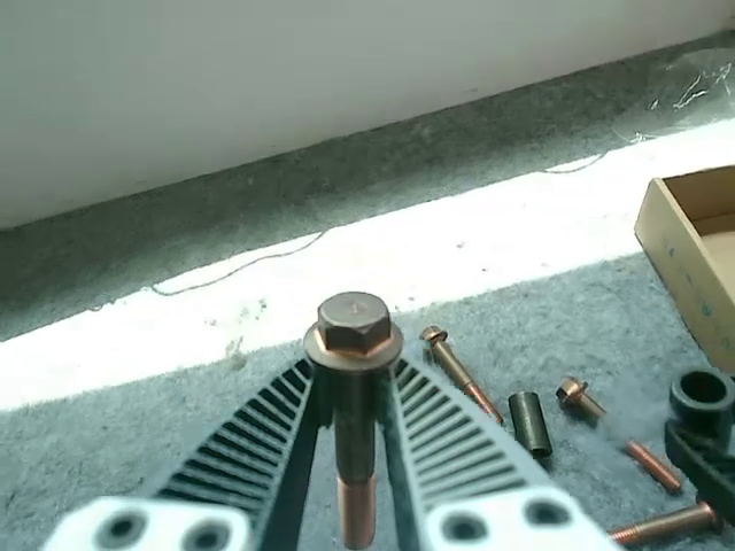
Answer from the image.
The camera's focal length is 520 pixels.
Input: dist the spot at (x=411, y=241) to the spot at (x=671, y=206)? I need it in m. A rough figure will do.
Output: 0.18
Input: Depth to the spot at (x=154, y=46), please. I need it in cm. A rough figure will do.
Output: 41
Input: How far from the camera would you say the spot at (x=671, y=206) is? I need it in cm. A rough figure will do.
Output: 32
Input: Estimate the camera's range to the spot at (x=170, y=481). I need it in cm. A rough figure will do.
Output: 8
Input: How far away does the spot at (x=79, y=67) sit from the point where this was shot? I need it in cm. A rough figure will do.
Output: 41
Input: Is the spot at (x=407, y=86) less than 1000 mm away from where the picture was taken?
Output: yep
